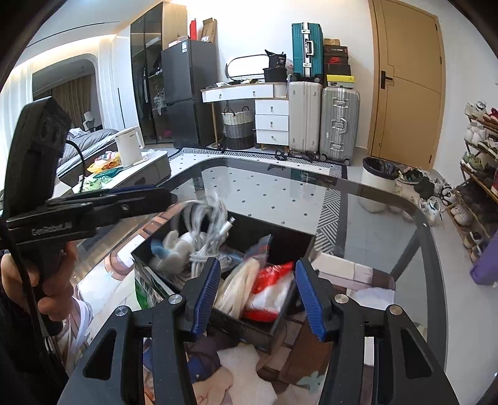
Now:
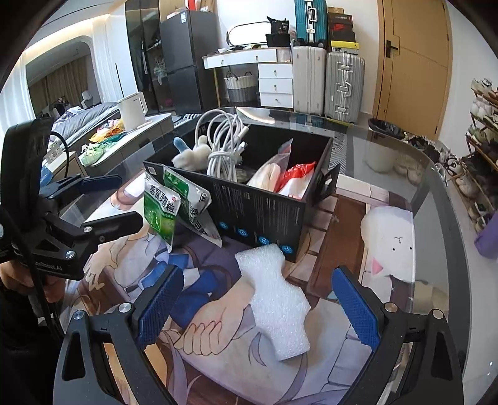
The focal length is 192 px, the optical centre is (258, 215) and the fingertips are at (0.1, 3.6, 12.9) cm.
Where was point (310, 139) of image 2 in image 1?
[290, 236]
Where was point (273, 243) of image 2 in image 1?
[250, 344]
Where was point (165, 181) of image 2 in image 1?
[152, 282]
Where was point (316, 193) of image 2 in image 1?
[290, 306]
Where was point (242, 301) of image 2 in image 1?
[224, 384]
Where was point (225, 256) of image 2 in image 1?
[211, 345]
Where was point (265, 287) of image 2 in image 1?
[241, 381]
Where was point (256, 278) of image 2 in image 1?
[233, 372]
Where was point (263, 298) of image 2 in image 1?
[238, 390]
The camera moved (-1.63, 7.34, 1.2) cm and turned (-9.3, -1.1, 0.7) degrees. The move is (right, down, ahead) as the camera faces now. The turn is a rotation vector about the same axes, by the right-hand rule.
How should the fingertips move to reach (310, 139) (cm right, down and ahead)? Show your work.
In image 1: (290, 236)
Lens distortion: too large to triangulate
Depth ≈ 19.8 cm
Right of the camera ≈ 5.9 cm
Down from the camera ≈ -8.6 cm
From the fingertips = (right, down, depth) − fingertips = (5.9, -8.6, 19.8) − (0.1, 3.6, 12.9) = (5.8, -12.2, 6.9) cm
Between the fingers? no
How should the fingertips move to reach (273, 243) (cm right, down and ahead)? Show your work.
In image 1: (250, 344)
Lens distortion: too large to triangulate
Depth ≈ 16.2 cm
Right of the camera = (x − centre x) × depth ÷ focal length = (273 − 258) × 16.2 ÷ 192 = 1.3 cm
Down from the camera = (y − centre y) × depth ÷ focal length = (243 − 215) × 16.2 ÷ 192 = 2.4 cm
From the fingertips = (right, down, depth) − fingertips = (1.3, 2.4, 16.2) − (0.1, 3.6, 12.9) = (1.2, -1.2, 3.3) cm
Between the fingers? no
